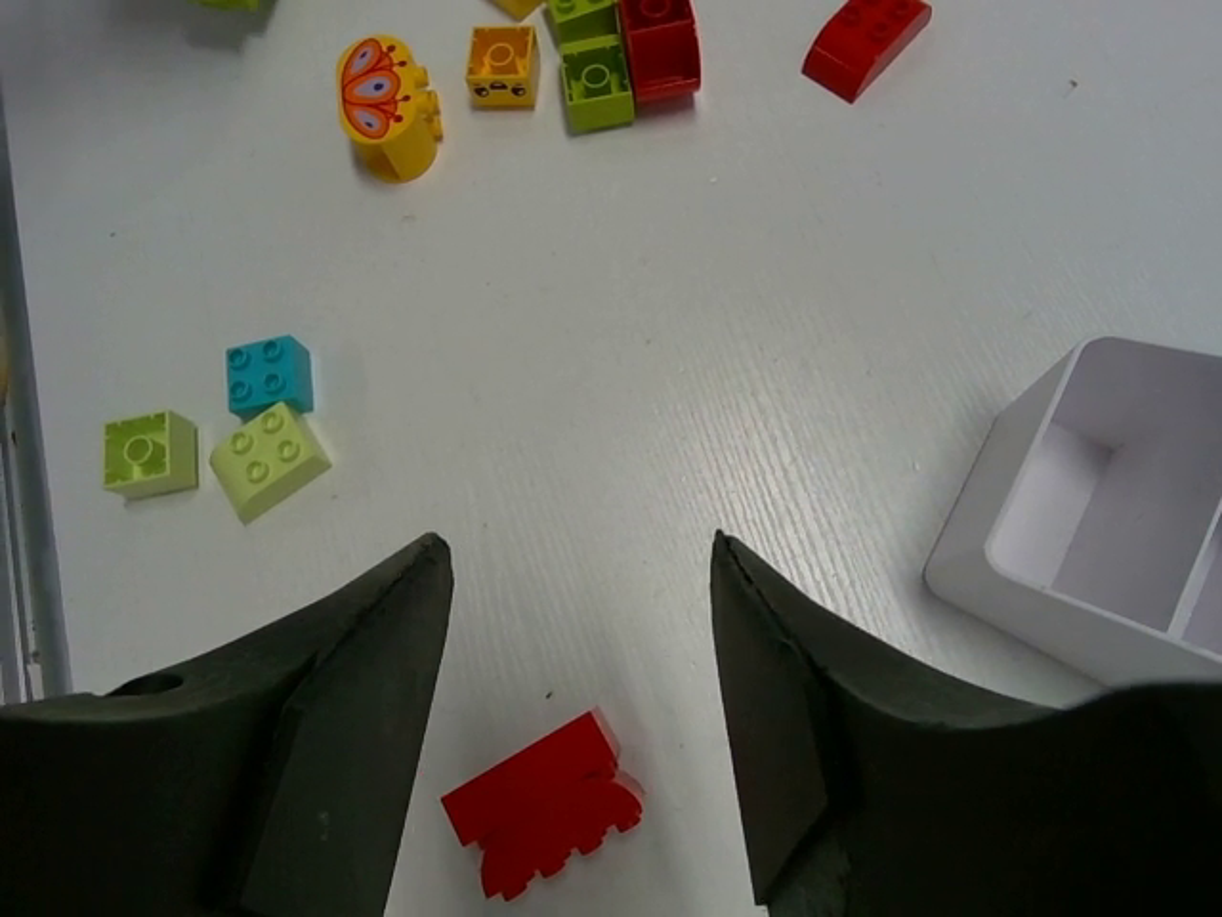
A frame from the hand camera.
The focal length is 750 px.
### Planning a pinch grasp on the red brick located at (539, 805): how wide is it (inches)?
about 1.5 in

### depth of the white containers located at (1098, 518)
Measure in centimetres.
about 28.9 cm

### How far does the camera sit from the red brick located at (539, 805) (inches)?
about 10.6 in

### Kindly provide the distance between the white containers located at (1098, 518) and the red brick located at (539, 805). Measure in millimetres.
about 239 mm

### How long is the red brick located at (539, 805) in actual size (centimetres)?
about 5.8 cm

